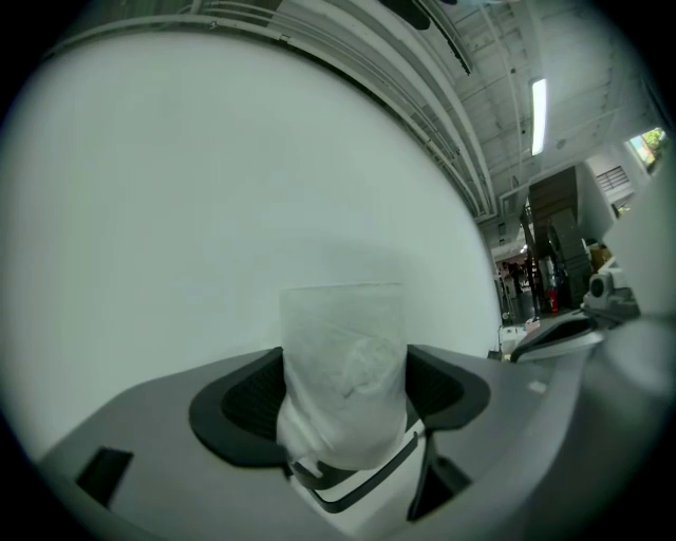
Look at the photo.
Operator: Which of the two, the point at 476,201 or the point at 445,283, is further from the camera?
Robot: For the point at 476,201 versus the point at 445,283, the deeper object is the point at 476,201.
Operator: Which of the two, the point at 413,180 or the point at 456,246, is further from the camera?
Robot: For the point at 413,180 versus the point at 456,246, the deeper object is the point at 456,246.
Operator: Which of the two, the point at 201,250 or the point at 390,185, is further from the camera?
Robot: For the point at 201,250 versus the point at 390,185, the deeper object is the point at 390,185.
Operator: How far back from the lens is the point at 207,275? Roughly is fine.
Robot: The point at 207,275 is at a depth of 14 centimetres.
Operator: distance the point at 456,246 and the point at 476,201
Roughly is fine.
Robot: The distance from the point at 456,246 to the point at 476,201 is 228 centimetres.
